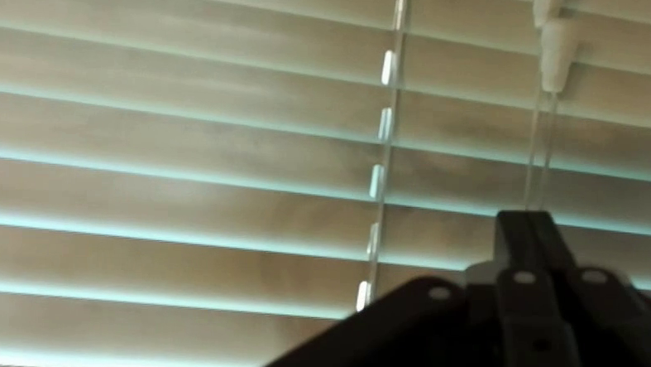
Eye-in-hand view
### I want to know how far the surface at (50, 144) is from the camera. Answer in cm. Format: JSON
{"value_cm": 19.2}

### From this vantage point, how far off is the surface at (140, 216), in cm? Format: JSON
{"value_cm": 19.2}

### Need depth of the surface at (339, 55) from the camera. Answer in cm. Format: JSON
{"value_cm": 20.0}

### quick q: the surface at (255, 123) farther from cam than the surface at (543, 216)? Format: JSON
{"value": true}

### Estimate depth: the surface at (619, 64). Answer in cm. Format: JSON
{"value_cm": 20.6}

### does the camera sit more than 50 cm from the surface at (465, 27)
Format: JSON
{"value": false}

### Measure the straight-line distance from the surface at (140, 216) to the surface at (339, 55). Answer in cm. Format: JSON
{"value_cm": 7.9}

